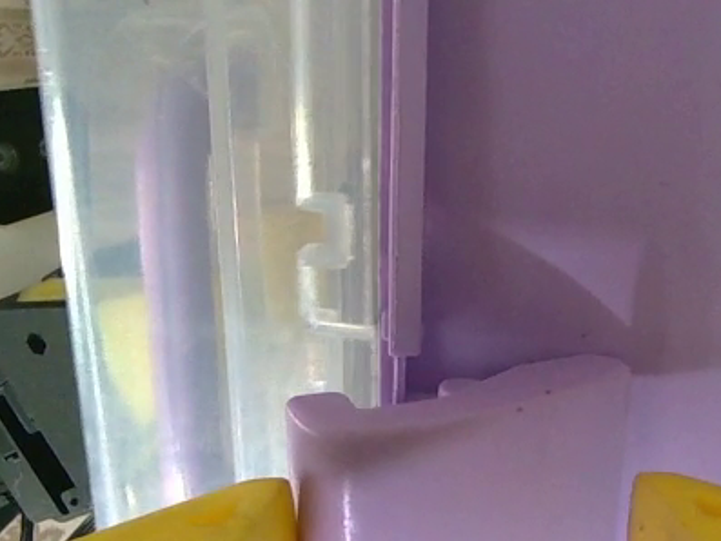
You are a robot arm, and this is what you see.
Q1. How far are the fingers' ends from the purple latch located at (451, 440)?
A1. That's about 1.6 centimeters.

